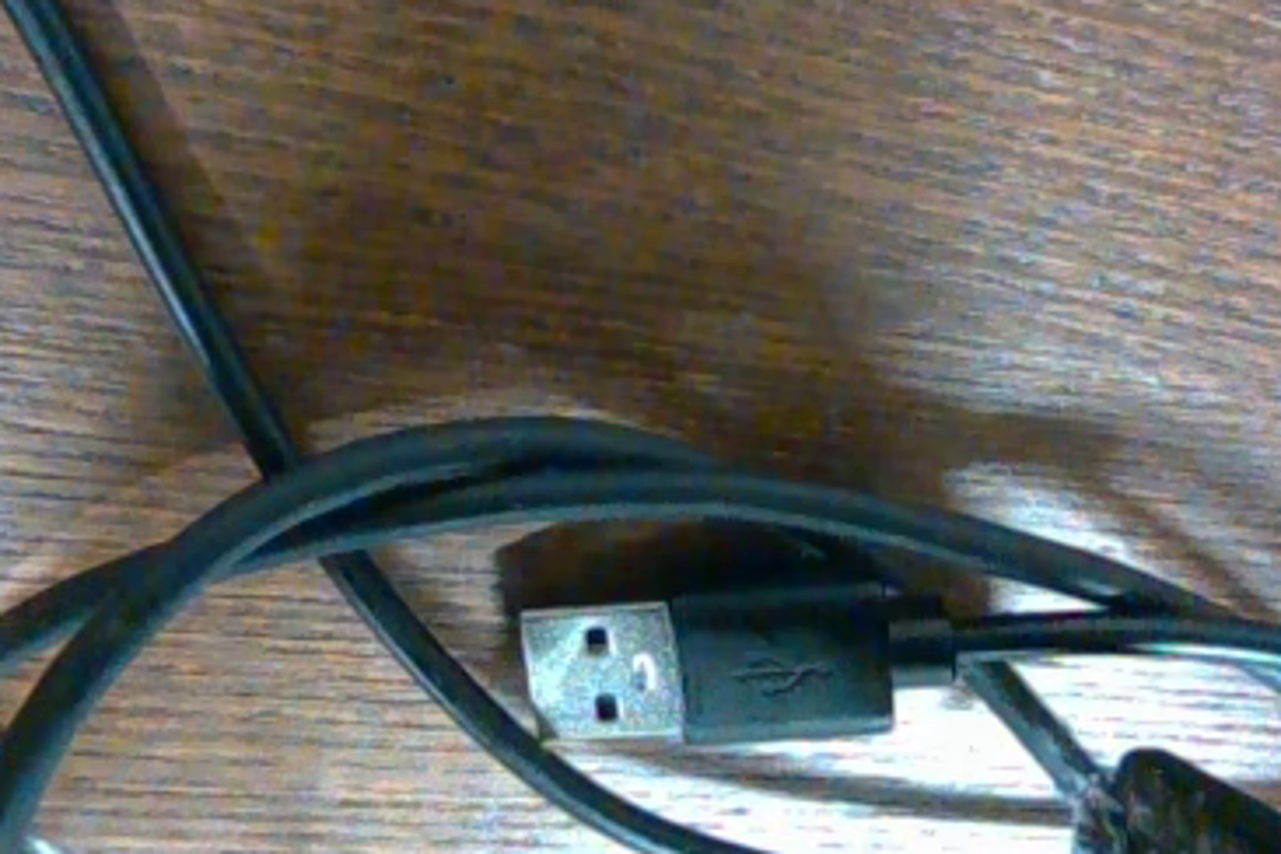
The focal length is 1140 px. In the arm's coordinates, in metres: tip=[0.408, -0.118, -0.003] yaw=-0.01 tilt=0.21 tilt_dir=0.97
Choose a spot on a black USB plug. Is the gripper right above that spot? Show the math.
Black USB plug: pixel (712, 670)
Going straight down, the gripper lands at: (561, 758)
Gap right in the image ≈ 0.012 m
Gap up in the image ≈ 0.011 m
Image right, in the arm's axes = (cos(yaw), sin(yaw)) = (cos(-0.01), sin(-0.01)) = (1.000, -0.010)
Image up, in the arm's axes = (-sin(yaw), cos(yaw)) = (0.010, 1.000)
Move = gap right × image right + gap up × image up = 0.012 × (1.000, -0.010) + 0.011 × (0.010, 1.000) = (0.012, 0.011) m
Goal = tip + move = (0.408, -0.118) + (0.012, 0.011) = (0.420, -0.107) m
Distance to move = √(0.012² + 0.011²) = 0.016 m
Lined up (within 0.02 m)? 0.016 < 0.02, so yes
